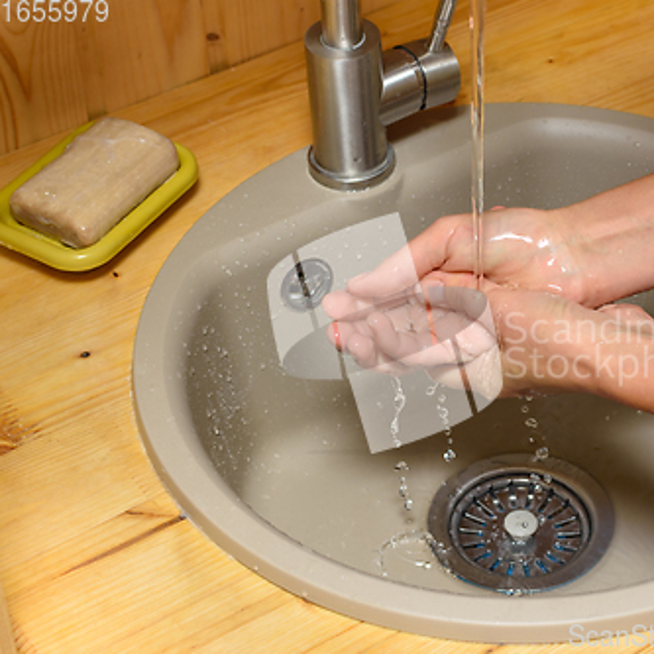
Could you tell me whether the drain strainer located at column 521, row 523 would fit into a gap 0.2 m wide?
yes
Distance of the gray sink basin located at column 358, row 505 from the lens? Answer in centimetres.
89.4 cm
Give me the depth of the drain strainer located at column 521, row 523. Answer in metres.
0.908 m
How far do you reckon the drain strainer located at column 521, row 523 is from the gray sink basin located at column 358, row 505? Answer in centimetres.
10.3 cm
